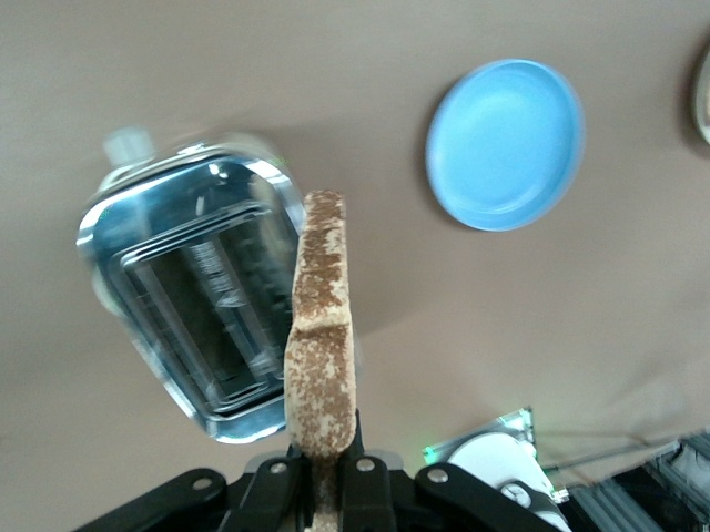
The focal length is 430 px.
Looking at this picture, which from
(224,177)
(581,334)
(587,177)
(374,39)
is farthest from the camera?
(581,334)

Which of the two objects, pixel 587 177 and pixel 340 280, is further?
pixel 587 177

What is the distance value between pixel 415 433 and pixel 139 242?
1.728ft

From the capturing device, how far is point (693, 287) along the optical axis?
70.4 cm

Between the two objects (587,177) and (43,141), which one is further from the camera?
(587,177)

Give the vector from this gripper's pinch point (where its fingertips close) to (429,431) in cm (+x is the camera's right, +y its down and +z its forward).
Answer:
(12.3, 19.3, 51.6)

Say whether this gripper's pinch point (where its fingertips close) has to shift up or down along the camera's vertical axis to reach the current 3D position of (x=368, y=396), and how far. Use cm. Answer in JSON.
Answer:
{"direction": "down", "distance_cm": 12.0}

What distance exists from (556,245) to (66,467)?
0.717m

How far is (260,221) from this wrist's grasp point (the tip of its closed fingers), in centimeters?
19.0

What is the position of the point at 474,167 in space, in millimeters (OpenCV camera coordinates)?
(141, -126, 525)

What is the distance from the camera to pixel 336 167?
0.492 m

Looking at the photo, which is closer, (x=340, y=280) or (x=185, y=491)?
(x=185, y=491)

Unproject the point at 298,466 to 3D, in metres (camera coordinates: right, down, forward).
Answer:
(-0.017, 0.055, 0.120)

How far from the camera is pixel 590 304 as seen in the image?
664mm

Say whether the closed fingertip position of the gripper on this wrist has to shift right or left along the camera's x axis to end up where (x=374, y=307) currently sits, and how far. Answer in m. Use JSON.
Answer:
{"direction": "right", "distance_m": 0.031}

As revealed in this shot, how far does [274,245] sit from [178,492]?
0.233 meters

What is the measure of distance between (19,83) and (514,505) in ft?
1.673

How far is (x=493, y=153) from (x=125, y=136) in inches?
16.14

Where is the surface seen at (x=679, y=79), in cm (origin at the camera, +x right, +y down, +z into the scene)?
(42.0, -25.1, 55.9)

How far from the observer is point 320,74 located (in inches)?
17.82

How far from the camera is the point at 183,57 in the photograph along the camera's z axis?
41.7 cm

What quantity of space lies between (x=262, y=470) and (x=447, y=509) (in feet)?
0.165

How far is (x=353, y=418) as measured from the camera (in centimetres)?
13.3

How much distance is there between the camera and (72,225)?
446mm

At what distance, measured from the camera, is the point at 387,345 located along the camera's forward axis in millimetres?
598

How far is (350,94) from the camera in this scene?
467 mm

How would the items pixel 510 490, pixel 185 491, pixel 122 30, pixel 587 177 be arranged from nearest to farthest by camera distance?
1. pixel 185 491
2. pixel 122 30
3. pixel 587 177
4. pixel 510 490
